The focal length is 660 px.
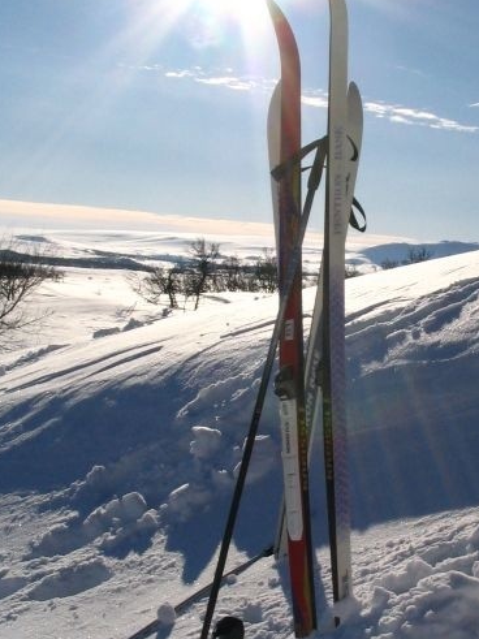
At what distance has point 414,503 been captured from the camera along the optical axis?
3.05 metres

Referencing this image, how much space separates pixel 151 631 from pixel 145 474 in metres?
1.48

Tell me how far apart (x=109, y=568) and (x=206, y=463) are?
32.6 inches

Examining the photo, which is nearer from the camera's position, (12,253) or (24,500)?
(24,500)

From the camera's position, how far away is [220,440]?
13.8 ft

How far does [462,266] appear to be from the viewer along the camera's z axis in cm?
611

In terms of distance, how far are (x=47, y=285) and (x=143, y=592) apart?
4109cm

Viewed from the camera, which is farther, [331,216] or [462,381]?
[462,381]

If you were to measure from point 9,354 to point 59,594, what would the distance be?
24.0 feet

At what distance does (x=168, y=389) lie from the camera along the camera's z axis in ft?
16.8

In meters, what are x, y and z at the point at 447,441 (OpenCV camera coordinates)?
(1.05, 0.62, 3.32)

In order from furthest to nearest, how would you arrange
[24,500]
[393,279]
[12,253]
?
[12,253], [393,279], [24,500]

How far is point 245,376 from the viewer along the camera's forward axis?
15.7ft

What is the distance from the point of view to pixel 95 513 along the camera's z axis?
3.99 m

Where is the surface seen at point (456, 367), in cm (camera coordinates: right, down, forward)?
(126, 28, 380)

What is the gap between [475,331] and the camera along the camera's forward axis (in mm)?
4030

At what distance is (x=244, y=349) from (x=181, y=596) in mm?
2407

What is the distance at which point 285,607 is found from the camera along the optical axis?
265 centimetres

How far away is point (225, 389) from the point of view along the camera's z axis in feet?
15.5

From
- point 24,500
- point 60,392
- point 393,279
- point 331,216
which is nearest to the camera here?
point 331,216

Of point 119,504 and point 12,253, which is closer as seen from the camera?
point 119,504

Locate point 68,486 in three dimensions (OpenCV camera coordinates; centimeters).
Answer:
(-112, 110, 447)

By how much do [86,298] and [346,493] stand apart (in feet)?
112
